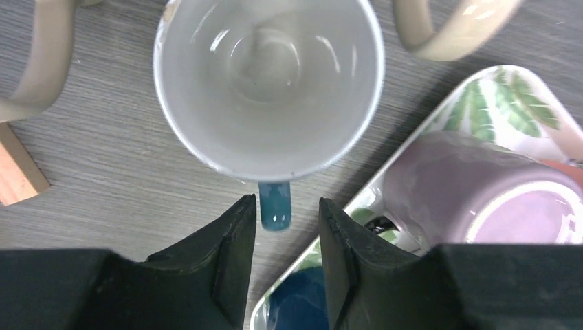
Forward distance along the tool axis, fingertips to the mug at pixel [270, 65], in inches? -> The approach depth from the fingertips to the mug at pixel [270, 65] is about 3.9 inches.
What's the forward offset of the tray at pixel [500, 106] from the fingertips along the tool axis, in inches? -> The approach depth from the fingertips to the tray at pixel [500, 106] is about 3.9 inches.
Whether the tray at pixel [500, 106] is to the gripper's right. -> Yes
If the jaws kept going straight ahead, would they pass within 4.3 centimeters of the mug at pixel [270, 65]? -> Yes
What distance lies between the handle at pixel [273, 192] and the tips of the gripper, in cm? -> From the end effector fingertips to the handle at pixel [273, 192] it is 1.7 centimeters.
